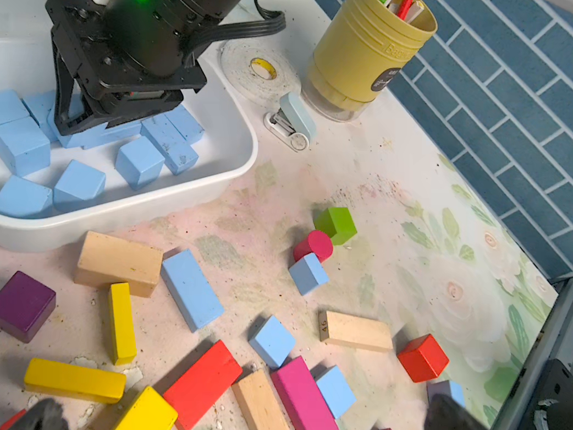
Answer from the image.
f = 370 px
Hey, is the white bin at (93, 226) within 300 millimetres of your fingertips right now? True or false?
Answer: true
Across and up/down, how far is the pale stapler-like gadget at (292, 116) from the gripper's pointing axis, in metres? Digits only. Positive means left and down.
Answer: -0.06, 0.04
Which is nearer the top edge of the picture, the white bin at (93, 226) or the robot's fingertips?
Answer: the white bin at (93, 226)
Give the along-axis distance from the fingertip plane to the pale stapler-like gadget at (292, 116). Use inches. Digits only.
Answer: 15
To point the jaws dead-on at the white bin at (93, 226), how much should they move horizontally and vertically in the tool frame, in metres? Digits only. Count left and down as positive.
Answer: 0.11, 0.06
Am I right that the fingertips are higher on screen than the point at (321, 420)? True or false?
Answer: true
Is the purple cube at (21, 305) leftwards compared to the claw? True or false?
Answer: true
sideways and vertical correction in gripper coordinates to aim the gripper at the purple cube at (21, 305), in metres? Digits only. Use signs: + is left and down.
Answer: 0.14, 0.08
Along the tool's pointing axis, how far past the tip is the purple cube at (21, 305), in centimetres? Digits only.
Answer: 12
